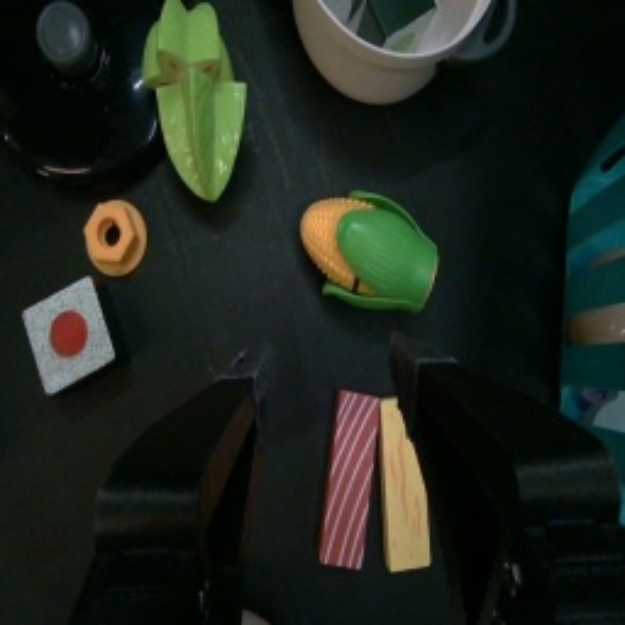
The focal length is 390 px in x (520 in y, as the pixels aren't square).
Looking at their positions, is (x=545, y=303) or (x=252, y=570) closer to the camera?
(x=252, y=570)

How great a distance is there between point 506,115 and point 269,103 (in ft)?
0.533

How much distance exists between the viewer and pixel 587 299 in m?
0.224

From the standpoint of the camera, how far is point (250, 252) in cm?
23.1

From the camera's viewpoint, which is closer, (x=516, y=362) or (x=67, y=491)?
(x=67, y=491)

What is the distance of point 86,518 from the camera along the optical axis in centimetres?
20.6

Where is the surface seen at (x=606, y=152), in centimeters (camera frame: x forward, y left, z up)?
(22.7, -17.5, 7.1)

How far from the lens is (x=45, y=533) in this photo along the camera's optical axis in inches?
7.96

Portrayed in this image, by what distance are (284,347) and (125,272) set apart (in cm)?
9.6

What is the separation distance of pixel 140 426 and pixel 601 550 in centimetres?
20.9

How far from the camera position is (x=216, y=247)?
0.228 meters

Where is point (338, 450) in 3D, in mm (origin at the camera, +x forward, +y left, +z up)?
(221, -14, -60)

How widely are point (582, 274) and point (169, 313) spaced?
24.7 cm

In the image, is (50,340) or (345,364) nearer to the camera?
(50,340)

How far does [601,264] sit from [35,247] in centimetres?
32.2

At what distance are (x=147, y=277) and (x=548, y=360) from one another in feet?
0.834

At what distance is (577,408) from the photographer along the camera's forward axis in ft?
0.739

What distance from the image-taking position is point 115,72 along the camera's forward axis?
0.215m

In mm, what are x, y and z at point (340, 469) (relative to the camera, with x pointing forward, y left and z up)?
(221, -15, -69)

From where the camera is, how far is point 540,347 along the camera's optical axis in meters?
0.249

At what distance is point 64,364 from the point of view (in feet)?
0.617
